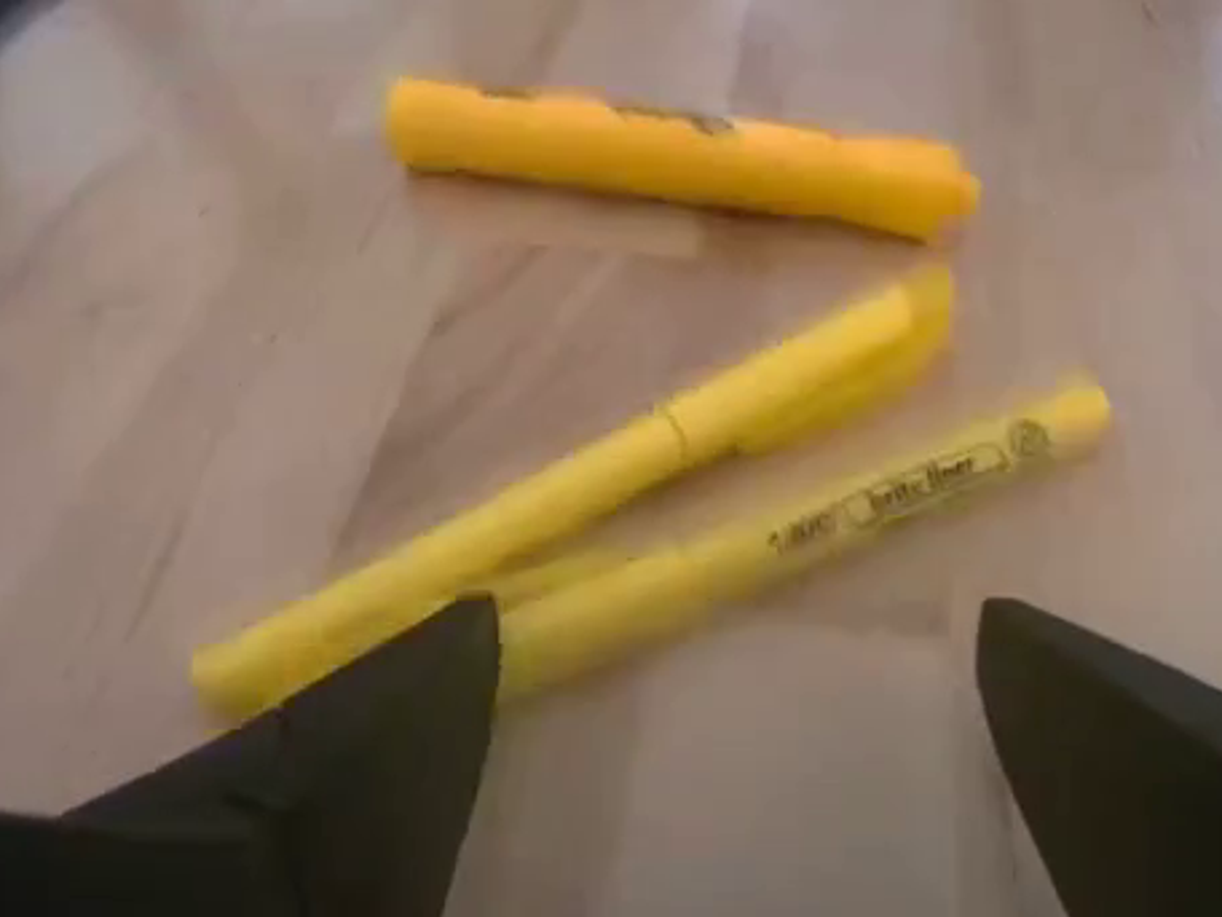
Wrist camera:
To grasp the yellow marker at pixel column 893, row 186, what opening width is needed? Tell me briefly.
I'd say 1.5 cm.

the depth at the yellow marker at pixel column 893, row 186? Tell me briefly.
It's 15.6 cm away.

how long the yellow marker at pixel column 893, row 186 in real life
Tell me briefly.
Maybe 11.2 cm.

